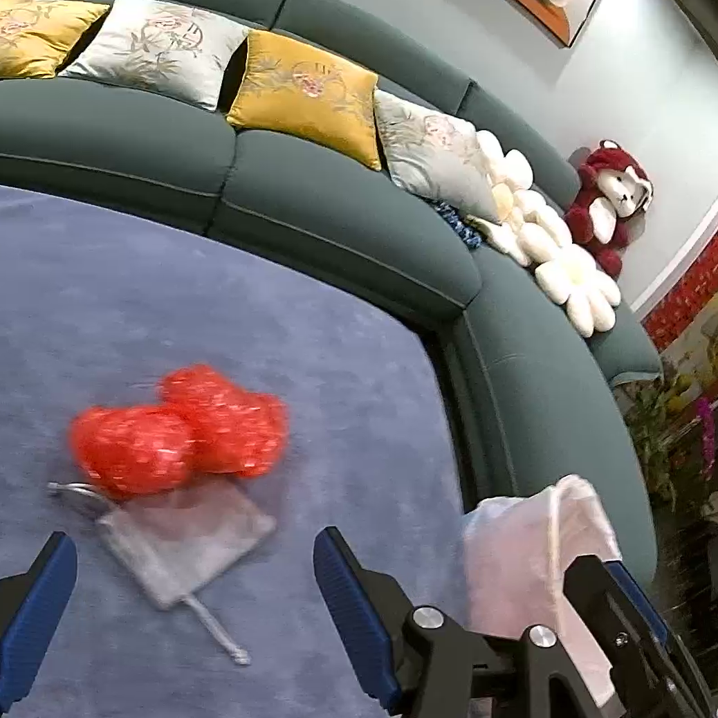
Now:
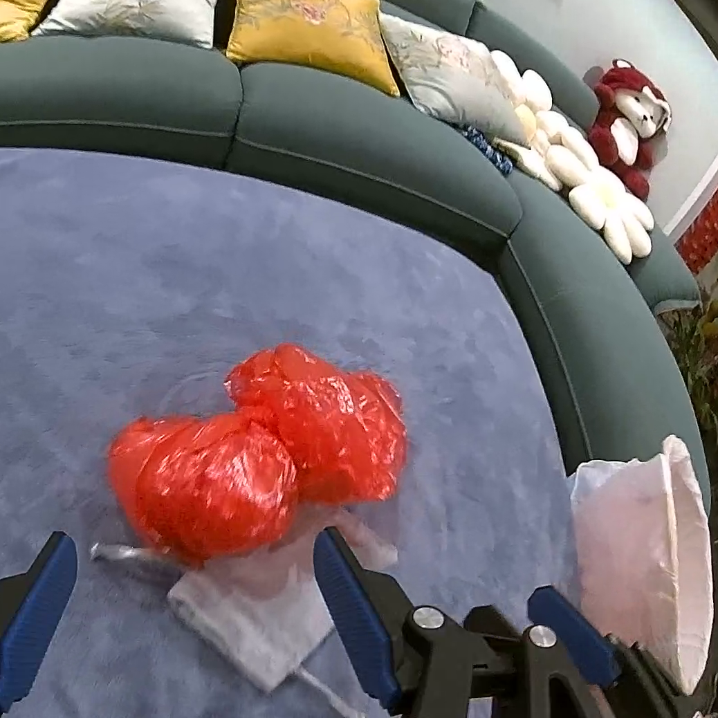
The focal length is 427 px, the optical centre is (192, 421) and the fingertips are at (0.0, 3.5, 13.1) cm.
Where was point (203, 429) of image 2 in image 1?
[133, 411]
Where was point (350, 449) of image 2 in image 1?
[233, 436]
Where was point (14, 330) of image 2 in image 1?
[13, 336]
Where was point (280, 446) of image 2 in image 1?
[183, 427]
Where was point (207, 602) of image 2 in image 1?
[124, 531]
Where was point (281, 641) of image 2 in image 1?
[175, 571]
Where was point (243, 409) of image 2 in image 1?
[165, 403]
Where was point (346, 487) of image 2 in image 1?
[229, 462]
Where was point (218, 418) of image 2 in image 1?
[146, 406]
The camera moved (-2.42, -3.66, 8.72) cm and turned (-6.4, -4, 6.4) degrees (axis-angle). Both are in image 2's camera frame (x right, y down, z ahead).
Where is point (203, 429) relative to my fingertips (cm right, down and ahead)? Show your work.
Same point in image 1: (133, 411)
Lens distortion: small
Without the rotation = (133, 411) rotated by (6.4, 4, -6.4) degrees = (159, 368)
Parallax in y = 368 - 429 = -61 px
Pixels from centre = 368 - 421 = -53 px
Depth = (focal length × move down - pixels from centre × move ahead) / parallax = (427 × (-3.66) - (-53) × 8.72) / (-61) = (-1562.82 - (-462.16)) / (-61) = -1100.66 / (-61) = 18.0 cm
Right of the camera = (x - centre x) × depth / focal length = (203 - 192) × 18.0 / 427 = 0.5 cm
Down from the camera = (y - centre y) × depth / focal length = (429 - 421) × 18.0 / 427 = 0.3 cm
Offset = (right, down, depth) - fingertips = (0.5, 0.3, 18.0) - (0.0, 3.5, 13.1) = (0.5, -3.2, 4.9) cm
Would closing now pinch that exact spot? no
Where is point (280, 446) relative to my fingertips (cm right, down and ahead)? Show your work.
Same point in image 1: (183, 427)
Lens distortion: small
Without the rotation = (183, 427) rotated by (6.4, 4, -6.4) degrees = (211, 379)
Parallax in x = 211 - 280 = -69 px
Pixels from centre = 211 - 192 = 19 px
Depth = (focal length × move right - pixels from centre × move ahead) / parallax = (427 × (-2.42) - 19 × 8.72) / (-69) = (-1033.34 - 165.68) / (-69) = -1199.02 / (-69) = 17.4 cm
Right of the camera = (x - centre x) × depth / focal length = (280 - 192) × 17.4 / 427 = 3.6 cm
Down from the camera = (y - centre y) × depth / focal length = (446 - 421) × 17.4 / 427 = 1.0 cm
Offset = (right, down, depth) - fingertips = (3.6, 1.0, 17.4) - (0.0, 3.5, 13.1) = (3.6, -2.5, 4.3) cm
Would closing now pinch that exact spot? no
